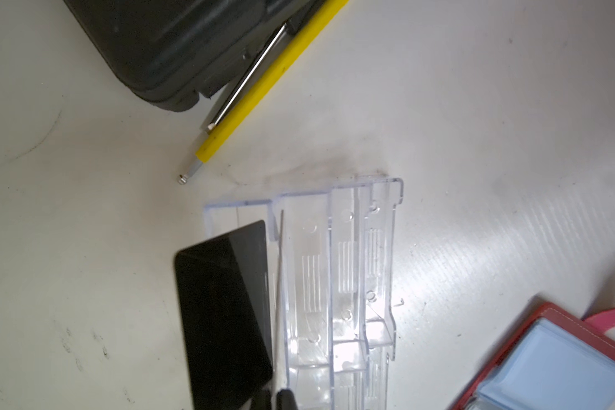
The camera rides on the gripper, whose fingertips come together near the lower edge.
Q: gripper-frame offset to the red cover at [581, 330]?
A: Right 23.1 cm, down 5.8 cm, forward 9.7 cm.
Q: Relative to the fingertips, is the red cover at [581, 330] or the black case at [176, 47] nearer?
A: The black case.
